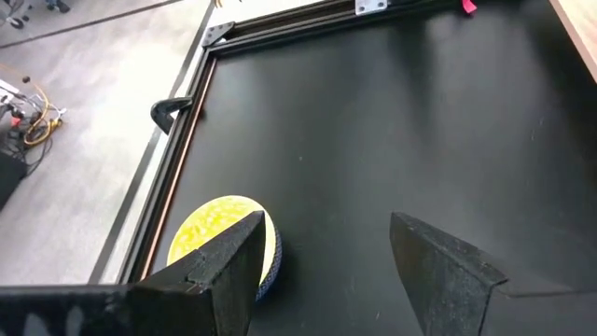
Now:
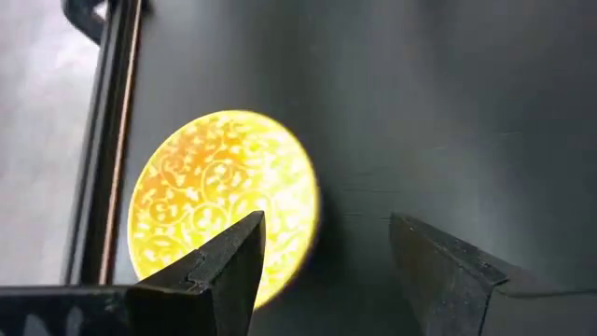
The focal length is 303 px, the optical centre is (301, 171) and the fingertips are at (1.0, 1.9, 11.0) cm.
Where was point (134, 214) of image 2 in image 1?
[173, 248]
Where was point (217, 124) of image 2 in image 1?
[230, 202]
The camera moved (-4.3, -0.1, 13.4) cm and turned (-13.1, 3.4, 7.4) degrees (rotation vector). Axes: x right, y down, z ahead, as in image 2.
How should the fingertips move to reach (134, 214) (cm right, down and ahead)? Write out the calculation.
In image 1: (173, 248)
Lens distortion: small
Without the rotation = (173, 248) rotated by (13.1, -3.4, -7.4) degrees = (163, 195)
Shift in x = 163 - 134 = 29 px
Pixels from centre = 163 - 301 = -138 px
Depth = (focal length * move right - pixels from centre * move ahead) / shift = (303 * (-4.3) - (-138) * 13.4) / 29 = (-1302.9 - (-1849.2)) / 29 = 546.3 / 29 = 18.8 cm
Right of the camera = (x - centre x) * depth / focal length = (134 - 301) * 18.8 / 303 = -10.4 cm
Down from the camera = (y - centre y) * depth / focal length = (214 - 171) * 18.8 / 303 = 2.7 cm
Offset = (right, down, depth) - fingertips = (-10.4, 2.7, 18.8) - (1.0, 1.9, 11.0) = (-11.4, 0.8, 7.8) cm
Would the fingertips close on that exact spot? no
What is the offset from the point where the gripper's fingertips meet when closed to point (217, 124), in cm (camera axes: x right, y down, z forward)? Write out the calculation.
In image 1: (230, 202)
Lens distortion: small
Without the rotation = (230, 202) rotated by (13.1, -3.4, -7.4) degrees = (211, 143)
Shift in y = 143 - 124 = 19 px
Pixels from centre = 143 - 171 = -28 px
Depth = (focal length * move down - pixels from centre * move ahead) / shift = (303 * (-0.1) - (-28) * 13.4) / 19 = (-30.3 - (-375.2)) / 19 = 344.9 / 19 = 18.2 cm
Right of the camera = (x - centre x) * depth / focal length = (217 - 301) * 18.2 / 303 = -5.0 cm
Down from the camera = (y - centre y) * depth / focal length = (124 - 171) * 18.2 / 303 = -2.8 cm
Offset = (right, down, depth) - fingertips = (-5.0, -2.8, 18.2) - (1.0, 1.9, 11.0) = (-6.0, -4.7, 7.2) cm
Would the fingertips close on that exact spot? no
